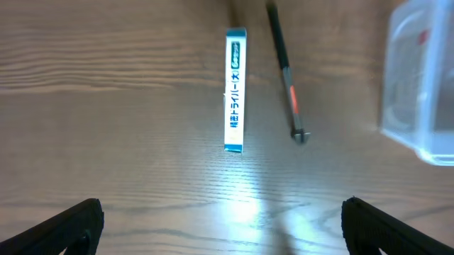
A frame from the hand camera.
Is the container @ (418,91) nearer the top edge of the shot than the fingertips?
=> Yes.
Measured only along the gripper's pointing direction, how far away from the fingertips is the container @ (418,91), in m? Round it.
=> 0.15 m.
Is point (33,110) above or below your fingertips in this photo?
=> Above.
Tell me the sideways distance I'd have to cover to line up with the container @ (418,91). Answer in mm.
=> 187 mm to the right.
